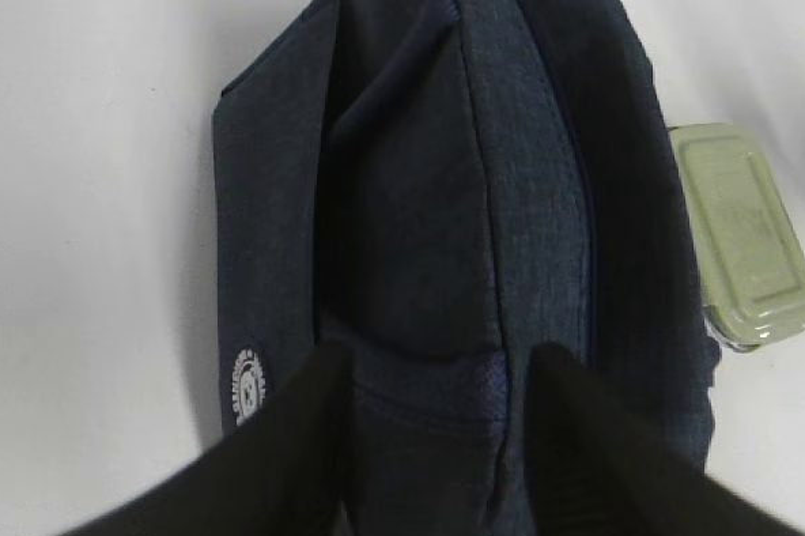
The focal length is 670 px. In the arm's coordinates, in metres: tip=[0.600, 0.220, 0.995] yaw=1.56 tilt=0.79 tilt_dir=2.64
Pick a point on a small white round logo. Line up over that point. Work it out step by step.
Small white round logo: at (245, 382)
Spot straight below the gripper: (230, 402)
Gap right in the image ≈ -0.007 m (measured in the arm's xy plane; from this camera angle, the point appears right of the landing spot)
Gap up in the image ≈ 0.007 m
Image right, in the arm's axes = (cos(yaw), sin(yaw)) = (cos(1.56), sin(1.56)) = (0.011, 1.000)
Image up, in the arm's axes = (-sin(yaw), cos(yaw)) = (-1.000, 0.011)
Move = gap right × image right + gap up × image up = -0.007 × (0.011, 1.000) + 0.007 × (-1.000, 0.011) = (-0.007, -0.007) m
Goal = tip + move = (0.600, 0.220) + (-0.007, -0.007) = (0.593, 0.213) m
Length of the move = √((-0.007)² + (-0.007)²) = 0.010 m
Lined up before the move (within 0.02 m)? 0.010 < 0.02, so yes
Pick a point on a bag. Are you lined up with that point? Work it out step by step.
Bag: at (510, 163)
Spot straight below the gripper: (230, 402)
Gap right in the image ≈ 0.032 m
Gap up in the image ≈ 0.058 m
Image right, in the arm's axes = (cos(yaw), sin(yaw)) = (cos(1.56), sin(1.56)) = (0.011, 1.000)
Image up, in the arm's axes = (-sin(yaw), cos(yaw)) = (-1.000, 0.011)
Move = gap right × image right + gap up × image up = 0.032 × (0.011, 1.000) + 0.058 × (-1.000, 0.011) = (-0.058, 0.033) m
Goal = tip + move = (0.600, 0.220) + (-0.058, 0.033) = (0.542, 0.253) m
Length of the move = √((-0.058)² + 0.033²) = 0.067 m
Lined up (within 0.02 m)? 0.067 ≥ 0.02, so no
